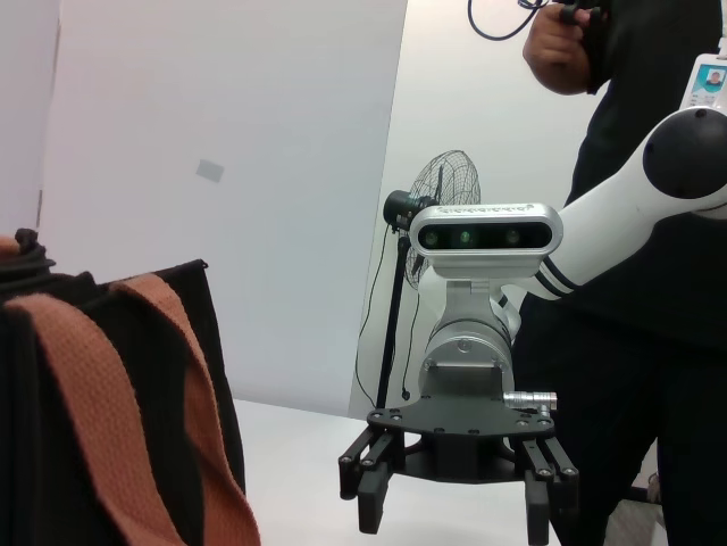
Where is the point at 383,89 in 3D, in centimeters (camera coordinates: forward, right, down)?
(80.5, 3.2, -21.7)

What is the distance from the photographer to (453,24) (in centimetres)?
202.4

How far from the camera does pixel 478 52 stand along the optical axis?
203.4 centimetres

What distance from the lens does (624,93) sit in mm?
798

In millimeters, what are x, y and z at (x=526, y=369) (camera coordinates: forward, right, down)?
(942, 231, 126)

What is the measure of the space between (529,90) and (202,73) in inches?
57.24

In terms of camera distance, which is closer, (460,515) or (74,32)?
(460,515)

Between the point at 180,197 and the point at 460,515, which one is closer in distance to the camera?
the point at 460,515

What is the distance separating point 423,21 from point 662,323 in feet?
4.819

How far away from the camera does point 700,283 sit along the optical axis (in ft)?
2.544

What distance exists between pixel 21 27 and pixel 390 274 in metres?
1.434

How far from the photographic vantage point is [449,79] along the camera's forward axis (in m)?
2.048

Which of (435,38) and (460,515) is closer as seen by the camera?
(460,515)

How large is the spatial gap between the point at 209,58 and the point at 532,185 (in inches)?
57.68

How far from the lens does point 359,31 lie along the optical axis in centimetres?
79.5

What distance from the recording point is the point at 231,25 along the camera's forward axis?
2.614 feet

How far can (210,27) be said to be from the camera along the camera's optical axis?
79.8 cm
